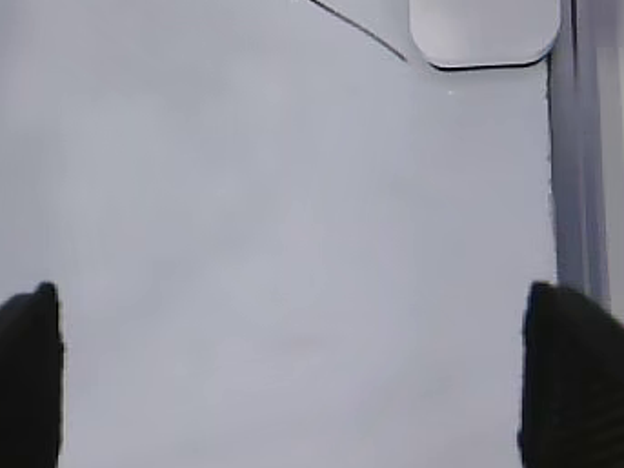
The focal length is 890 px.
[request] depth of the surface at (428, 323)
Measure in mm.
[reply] 369 mm
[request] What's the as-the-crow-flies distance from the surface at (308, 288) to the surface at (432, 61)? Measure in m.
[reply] 0.110 m
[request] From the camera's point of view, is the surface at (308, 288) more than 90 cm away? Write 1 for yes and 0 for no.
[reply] 0
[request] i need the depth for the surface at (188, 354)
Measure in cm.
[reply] 39.0 cm
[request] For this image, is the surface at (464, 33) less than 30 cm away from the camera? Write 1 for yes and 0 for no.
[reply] 0
